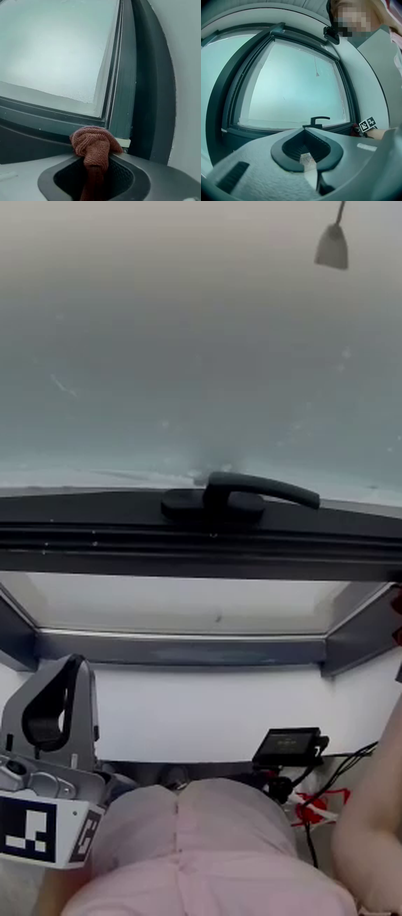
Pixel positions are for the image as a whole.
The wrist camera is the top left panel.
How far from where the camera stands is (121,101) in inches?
4.35

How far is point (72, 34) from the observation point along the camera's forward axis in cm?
21.1

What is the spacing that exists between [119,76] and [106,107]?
51mm

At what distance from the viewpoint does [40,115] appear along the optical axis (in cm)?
10.4

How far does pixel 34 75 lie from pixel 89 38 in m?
0.181

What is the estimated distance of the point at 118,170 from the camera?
0.064 meters

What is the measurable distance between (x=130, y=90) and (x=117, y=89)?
20 millimetres

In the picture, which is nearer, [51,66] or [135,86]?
[135,86]

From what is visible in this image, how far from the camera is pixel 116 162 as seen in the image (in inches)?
2.62

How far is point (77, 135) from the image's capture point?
0.086 m

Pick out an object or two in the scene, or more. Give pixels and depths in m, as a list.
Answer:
- cloth [92, 148]: 0.078 m

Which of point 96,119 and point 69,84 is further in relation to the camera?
point 69,84

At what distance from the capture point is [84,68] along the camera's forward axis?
201 mm

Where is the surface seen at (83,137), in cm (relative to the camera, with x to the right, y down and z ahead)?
(-1.8, 4.0, 8.4)

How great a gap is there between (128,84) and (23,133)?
168mm

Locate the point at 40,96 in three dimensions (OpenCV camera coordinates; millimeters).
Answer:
(-130, -11, 161)

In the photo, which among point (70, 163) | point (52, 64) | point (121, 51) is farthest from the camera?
point (52, 64)

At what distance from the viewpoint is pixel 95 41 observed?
0.226 meters
